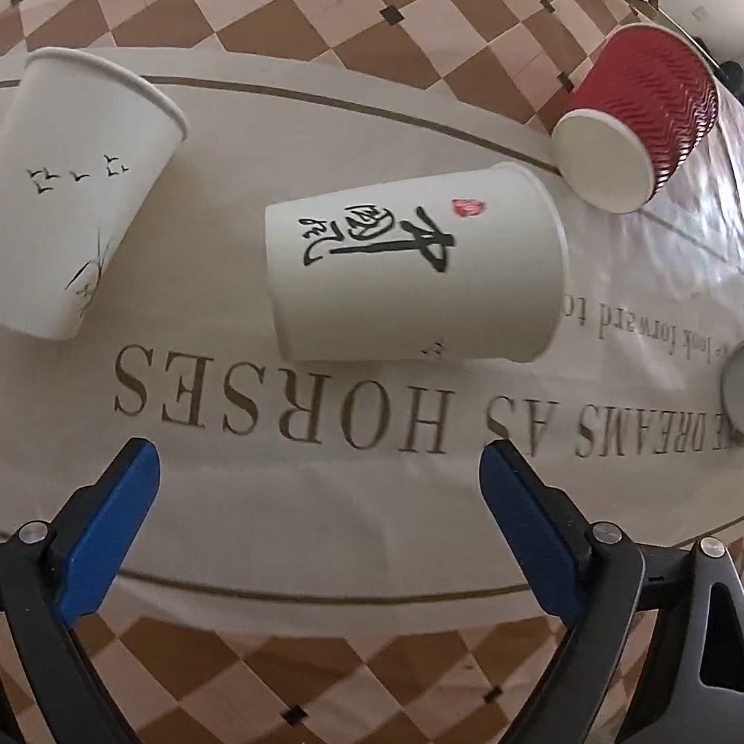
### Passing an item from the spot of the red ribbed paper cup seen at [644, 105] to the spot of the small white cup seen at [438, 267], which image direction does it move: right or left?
left

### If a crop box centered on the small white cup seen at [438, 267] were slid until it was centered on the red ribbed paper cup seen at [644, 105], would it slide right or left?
right

